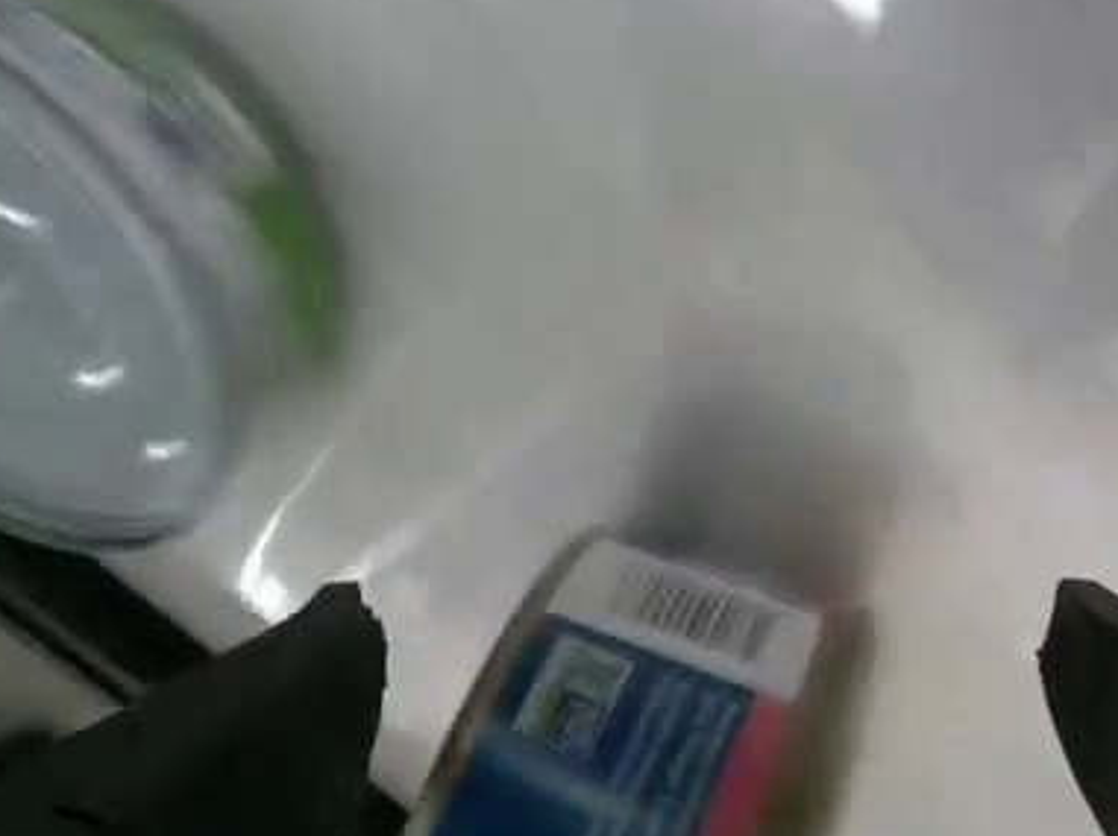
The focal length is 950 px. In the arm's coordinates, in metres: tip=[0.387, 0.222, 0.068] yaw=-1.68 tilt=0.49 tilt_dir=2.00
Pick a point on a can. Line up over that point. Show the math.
Can: pixel (611, 828)
Going straight down, the gripper lands at: (820, 438)
Error right in the picture ≈ -0.005 m
Error up in the picture ≈ -0.016 m
Picture right, in the arm's axes = (cos(yaw), sin(yaw)) = (cos(-1.68), sin(-1.68)) = (-0.109, -0.994)
Picture up, in the arm's axes = (-sin(yaw), cos(yaw)) = (0.994, -0.109)
Move = error right × picture right + error up × picture up = -0.005 × (-0.109, -0.994) + (-0.016) × (0.994, -0.109) = (-0.015, 0.007) m
Goal = tip + move = (0.387, 0.222) + (-0.015, 0.007) = (0.372, 0.229) m
Length of the move = √((-0.015)² + 0.007²) = 0.017 m
Lined up to begin with (within 0.02 m)? 0.017 < 0.02, so yes
